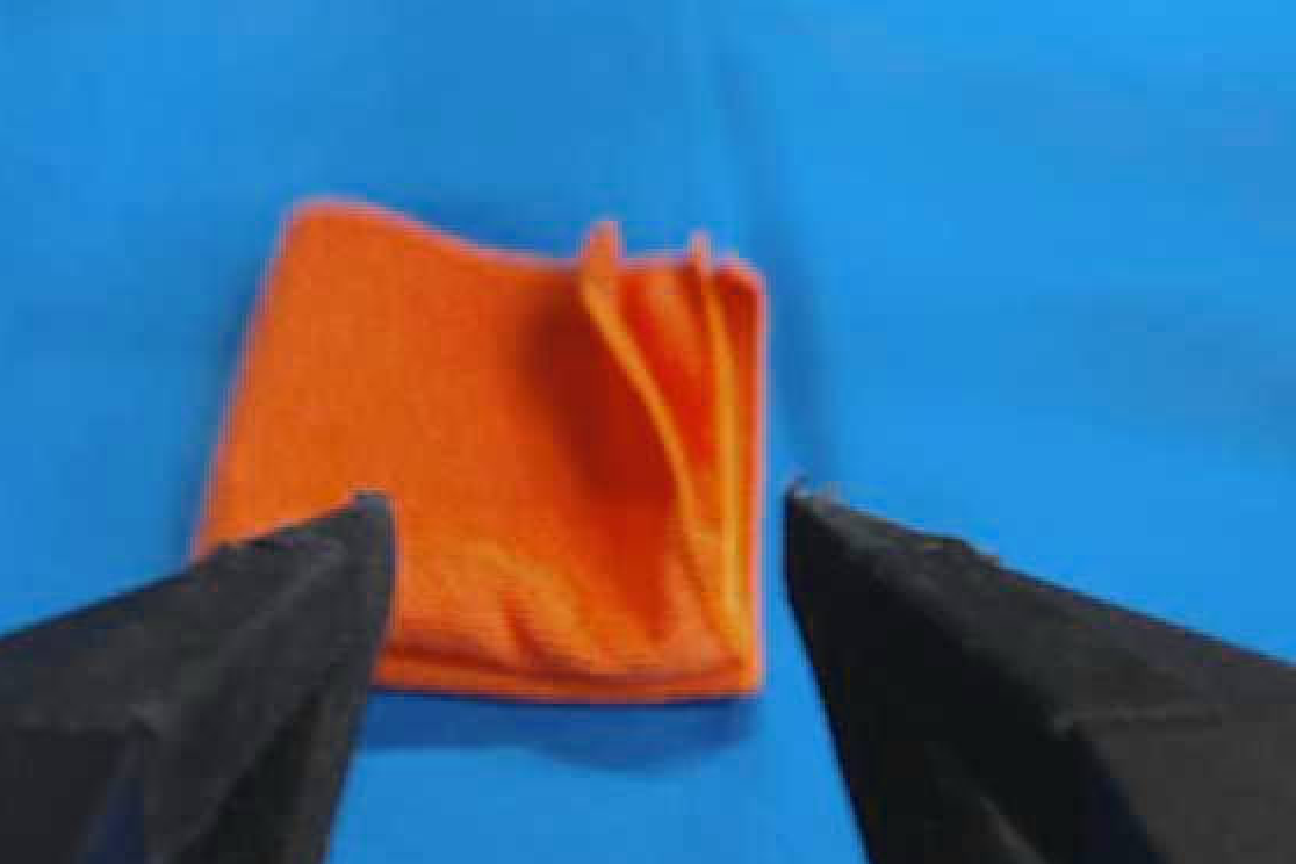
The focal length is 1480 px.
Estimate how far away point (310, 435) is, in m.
0.41
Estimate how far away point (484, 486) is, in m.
0.40
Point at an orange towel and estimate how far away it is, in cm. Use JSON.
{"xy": [498, 449], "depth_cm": 40.8}
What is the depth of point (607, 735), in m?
0.37
